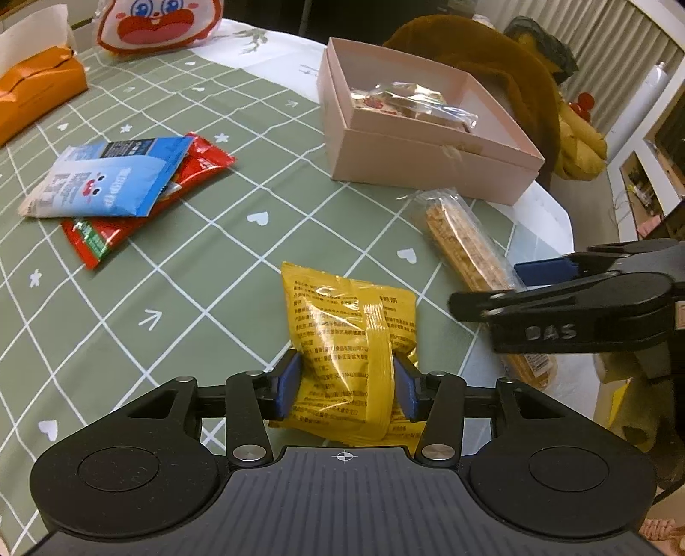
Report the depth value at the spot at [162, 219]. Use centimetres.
19.5 centimetres
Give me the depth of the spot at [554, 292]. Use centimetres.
12.0 centimetres
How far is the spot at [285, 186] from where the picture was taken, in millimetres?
234 millimetres
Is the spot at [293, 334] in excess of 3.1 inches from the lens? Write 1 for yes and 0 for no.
1
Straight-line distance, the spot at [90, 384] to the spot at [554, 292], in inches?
9.4 inches
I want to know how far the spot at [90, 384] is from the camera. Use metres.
0.129 metres
